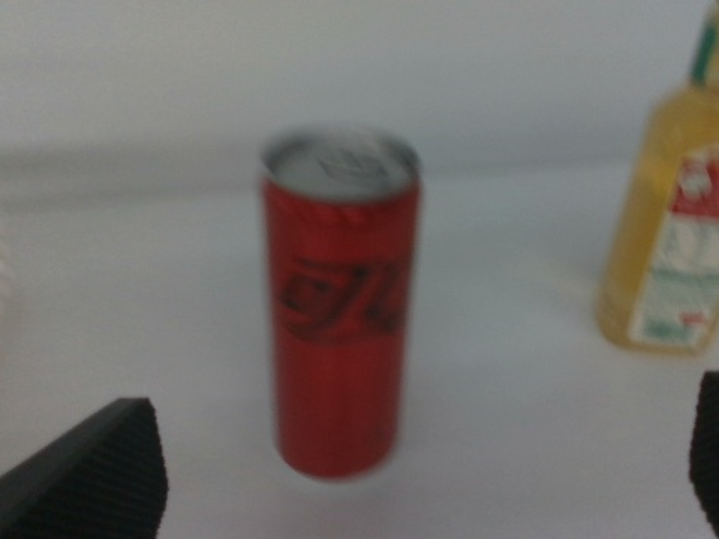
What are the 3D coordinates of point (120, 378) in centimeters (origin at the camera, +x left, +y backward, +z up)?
(12.3, -36.0, -5.6)

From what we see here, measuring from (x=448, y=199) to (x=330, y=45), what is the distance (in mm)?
150

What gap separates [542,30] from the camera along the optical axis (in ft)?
1.822

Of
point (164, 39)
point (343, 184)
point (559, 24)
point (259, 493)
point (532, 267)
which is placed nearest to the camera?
point (343, 184)

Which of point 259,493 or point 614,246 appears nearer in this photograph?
point 259,493

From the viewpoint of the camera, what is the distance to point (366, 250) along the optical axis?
21.9 cm

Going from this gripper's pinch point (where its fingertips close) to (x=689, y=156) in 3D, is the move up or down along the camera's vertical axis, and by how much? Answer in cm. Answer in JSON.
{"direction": "up", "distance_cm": 8.2}

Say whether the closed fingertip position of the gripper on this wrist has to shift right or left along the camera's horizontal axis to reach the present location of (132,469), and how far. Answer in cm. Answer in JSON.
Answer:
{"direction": "left", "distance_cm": 4.7}

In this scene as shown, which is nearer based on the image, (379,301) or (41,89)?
(379,301)

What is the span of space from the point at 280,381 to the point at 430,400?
103mm

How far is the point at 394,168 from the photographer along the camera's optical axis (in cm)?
22.4

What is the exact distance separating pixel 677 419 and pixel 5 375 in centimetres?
34.5

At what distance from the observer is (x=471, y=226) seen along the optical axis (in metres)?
0.480

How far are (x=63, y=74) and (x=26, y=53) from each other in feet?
0.085

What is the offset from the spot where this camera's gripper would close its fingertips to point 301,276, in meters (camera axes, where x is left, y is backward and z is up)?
(0.030, -0.110, 0.029)

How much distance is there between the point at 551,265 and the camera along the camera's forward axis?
44.5 cm

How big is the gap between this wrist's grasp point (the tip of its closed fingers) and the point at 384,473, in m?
0.206

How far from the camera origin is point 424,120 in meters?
0.582

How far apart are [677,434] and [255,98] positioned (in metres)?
0.381

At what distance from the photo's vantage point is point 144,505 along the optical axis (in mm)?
114

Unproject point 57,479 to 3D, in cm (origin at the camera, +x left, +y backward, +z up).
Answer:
(3.9, -9.2, -2.8)

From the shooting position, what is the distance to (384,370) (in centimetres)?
26.7

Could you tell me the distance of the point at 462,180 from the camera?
537mm

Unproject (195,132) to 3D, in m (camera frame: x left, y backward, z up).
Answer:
(0.128, -0.540, 0.107)

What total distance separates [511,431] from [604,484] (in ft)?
0.159

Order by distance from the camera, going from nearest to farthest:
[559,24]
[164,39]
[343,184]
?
[343,184], [164,39], [559,24]

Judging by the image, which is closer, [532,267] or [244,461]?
[244,461]
